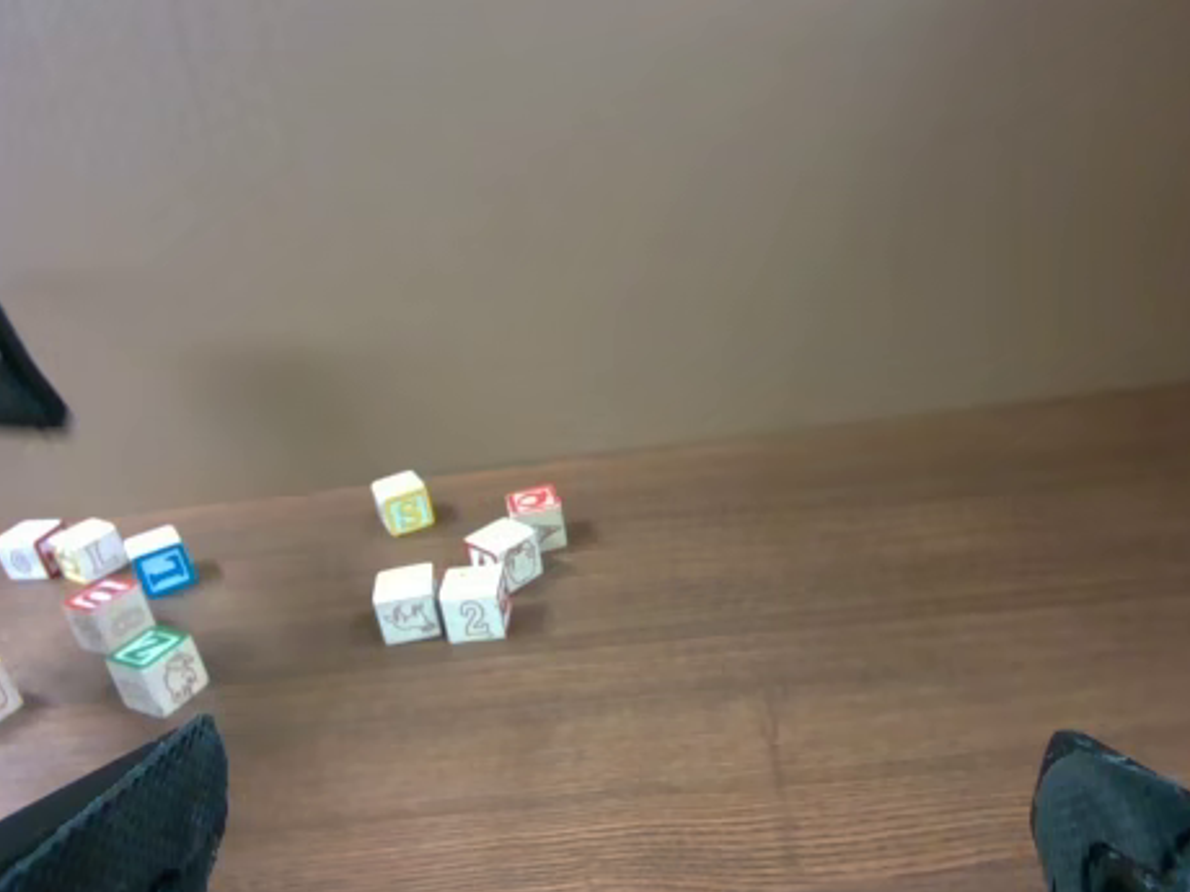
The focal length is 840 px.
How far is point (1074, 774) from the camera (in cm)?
8.7
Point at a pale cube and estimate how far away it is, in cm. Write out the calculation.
Pixel: (159, 673)
Edges: (123, 695), (194, 648)
Span in pixels = √((194 - 123)² + (695 - 648)²) = 85 px
Physical span ≈ 4.0 cm
Distance from the camera = focal length · physical span / span in pixels = 840 · 4.0 / 85 = 39.5 cm
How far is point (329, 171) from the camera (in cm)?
55.2
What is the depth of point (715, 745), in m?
0.357
